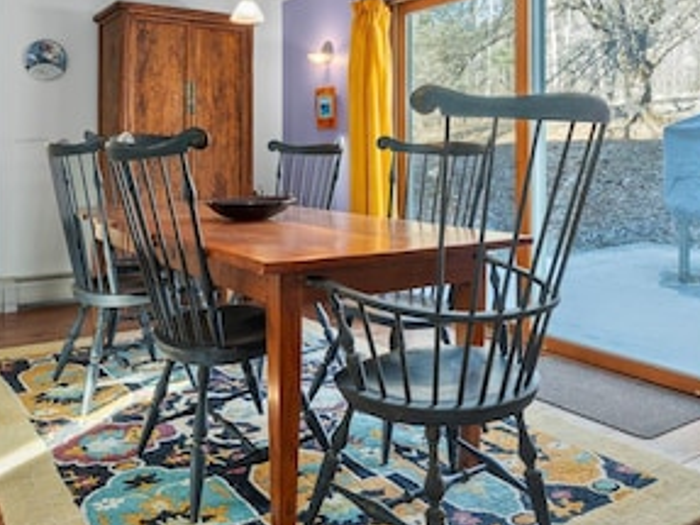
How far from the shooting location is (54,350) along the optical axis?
3478 millimetres

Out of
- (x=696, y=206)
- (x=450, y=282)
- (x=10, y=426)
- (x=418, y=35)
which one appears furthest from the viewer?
(x=418, y=35)

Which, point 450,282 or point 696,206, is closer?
point 450,282

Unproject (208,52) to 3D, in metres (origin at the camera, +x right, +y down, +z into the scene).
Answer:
(-0.96, -1.42, 4.52)

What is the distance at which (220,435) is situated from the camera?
2.45 meters

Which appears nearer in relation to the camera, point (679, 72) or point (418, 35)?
point (679, 72)

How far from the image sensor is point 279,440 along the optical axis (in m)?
1.77

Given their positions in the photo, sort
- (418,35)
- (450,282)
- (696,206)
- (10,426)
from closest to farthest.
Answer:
1. (450,282)
2. (10,426)
3. (696,206)
4. (418,35)

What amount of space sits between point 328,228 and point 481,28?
2.11m

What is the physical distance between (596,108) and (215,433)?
1.68 m

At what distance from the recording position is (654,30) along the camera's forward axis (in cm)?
309

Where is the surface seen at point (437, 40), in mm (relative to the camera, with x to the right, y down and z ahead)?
(532, -1377, 4228)

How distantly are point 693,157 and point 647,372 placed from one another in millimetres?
955

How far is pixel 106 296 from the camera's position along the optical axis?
2.62m

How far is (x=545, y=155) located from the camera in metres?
3.66

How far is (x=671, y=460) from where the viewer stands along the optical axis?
2402mm

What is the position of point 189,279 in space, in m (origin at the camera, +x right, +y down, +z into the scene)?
(-0.44, 0.04, 1.88)

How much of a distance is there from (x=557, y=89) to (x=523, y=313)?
2.27m

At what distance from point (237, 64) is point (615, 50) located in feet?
8.19

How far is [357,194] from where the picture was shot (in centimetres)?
454

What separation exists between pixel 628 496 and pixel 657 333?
130 cm

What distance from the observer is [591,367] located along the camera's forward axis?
3.40 metres

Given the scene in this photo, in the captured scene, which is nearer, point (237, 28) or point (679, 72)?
point (679, 72)
